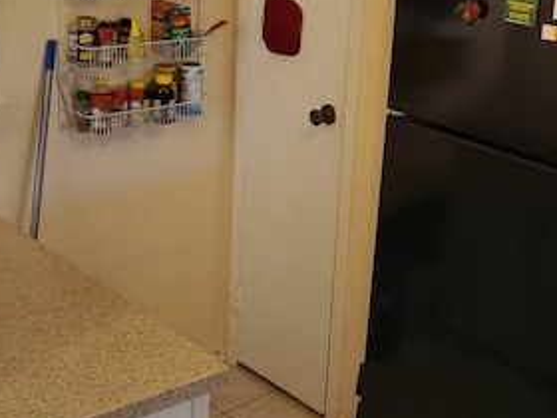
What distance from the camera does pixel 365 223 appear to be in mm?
2854

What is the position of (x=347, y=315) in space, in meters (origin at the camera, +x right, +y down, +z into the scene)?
(0.21, 0.32, 2.99)

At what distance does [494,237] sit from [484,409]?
1.54ft

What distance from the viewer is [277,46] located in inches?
117

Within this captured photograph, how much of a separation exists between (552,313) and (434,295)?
378 millimetres

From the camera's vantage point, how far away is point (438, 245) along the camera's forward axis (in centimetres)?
254

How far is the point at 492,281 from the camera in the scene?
2.41m

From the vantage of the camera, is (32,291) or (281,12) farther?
(281,12)

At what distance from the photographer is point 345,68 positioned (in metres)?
2.82

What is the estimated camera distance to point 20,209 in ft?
9.48

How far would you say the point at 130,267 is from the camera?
10.5ft

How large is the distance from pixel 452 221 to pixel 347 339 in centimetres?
69

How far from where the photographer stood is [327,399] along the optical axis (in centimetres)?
316

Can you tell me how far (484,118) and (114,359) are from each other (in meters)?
1.12

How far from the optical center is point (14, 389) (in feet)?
5.23

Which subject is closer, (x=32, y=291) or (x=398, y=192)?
(x=32, y=291)

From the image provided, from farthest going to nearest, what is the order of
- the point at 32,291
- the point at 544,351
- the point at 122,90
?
the point at 122,90 > the point at 544,351 > the point at 32,291

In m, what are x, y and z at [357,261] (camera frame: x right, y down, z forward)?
(0.24, 0.16, 2.91)

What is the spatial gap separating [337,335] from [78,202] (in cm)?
87

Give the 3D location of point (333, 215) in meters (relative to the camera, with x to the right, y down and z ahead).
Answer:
(0.17, 0.02, 2.97)

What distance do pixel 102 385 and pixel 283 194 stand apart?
1592mm

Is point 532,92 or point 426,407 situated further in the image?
point 426,407

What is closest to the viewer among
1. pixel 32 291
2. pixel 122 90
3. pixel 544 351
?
pixel 32 291
